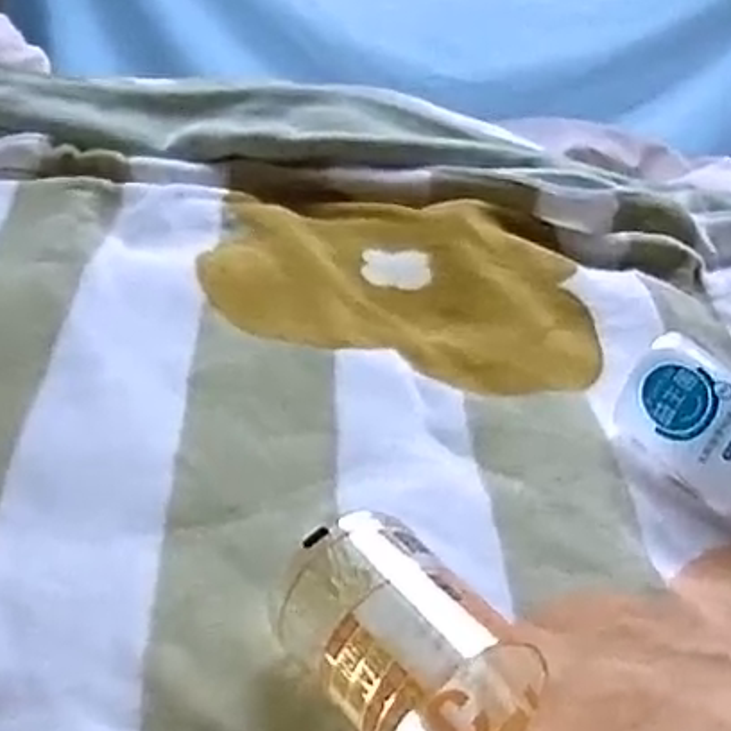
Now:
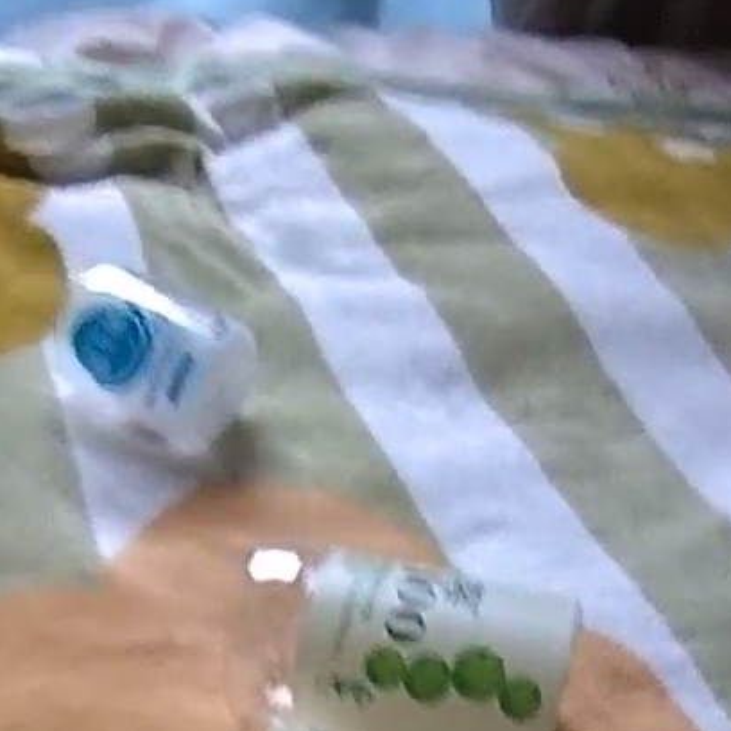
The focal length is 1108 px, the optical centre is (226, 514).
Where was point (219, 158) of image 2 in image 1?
[715, 274]
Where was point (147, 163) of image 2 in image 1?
[658, 263]
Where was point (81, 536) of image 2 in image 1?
[642, 557]
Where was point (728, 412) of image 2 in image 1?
out of view
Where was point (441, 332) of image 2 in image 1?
out of view
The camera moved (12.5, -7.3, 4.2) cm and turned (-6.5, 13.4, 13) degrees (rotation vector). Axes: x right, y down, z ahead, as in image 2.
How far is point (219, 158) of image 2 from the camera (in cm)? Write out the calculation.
Same point in image 1: (715, 274)
Lens distortion: too large to triangulate
Estimated depth ≈ 71.0 cm
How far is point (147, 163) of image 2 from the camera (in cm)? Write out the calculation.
Same point in image 1: (658, 263)
Lens distortion: too large to triangulate
Estimated depth ≈ 68.3 cm
